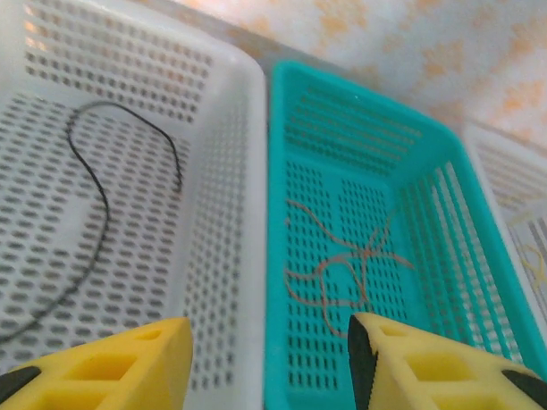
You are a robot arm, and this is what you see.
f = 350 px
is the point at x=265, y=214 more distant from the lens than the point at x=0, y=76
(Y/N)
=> N.
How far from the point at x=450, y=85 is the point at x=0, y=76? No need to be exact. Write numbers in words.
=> Forty-nine centimetres.
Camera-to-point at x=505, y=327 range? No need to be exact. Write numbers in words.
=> Thirty-three centimetres.
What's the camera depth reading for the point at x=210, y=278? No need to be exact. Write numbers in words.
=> Twenty-six centimetres.
